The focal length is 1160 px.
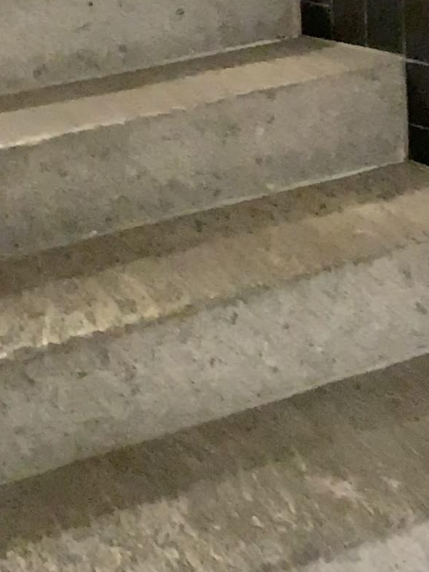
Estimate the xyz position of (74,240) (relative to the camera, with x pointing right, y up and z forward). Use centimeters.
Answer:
(-20, 6, 161)

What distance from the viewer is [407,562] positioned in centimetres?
127

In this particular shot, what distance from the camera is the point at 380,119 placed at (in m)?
1.79

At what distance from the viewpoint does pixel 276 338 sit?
1.46 metres

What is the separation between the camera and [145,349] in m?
1.39

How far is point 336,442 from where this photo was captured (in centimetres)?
139

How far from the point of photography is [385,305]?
1521 mm

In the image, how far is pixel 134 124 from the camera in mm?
1630

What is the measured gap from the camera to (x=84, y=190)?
161cm

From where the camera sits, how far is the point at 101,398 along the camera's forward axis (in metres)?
1.38
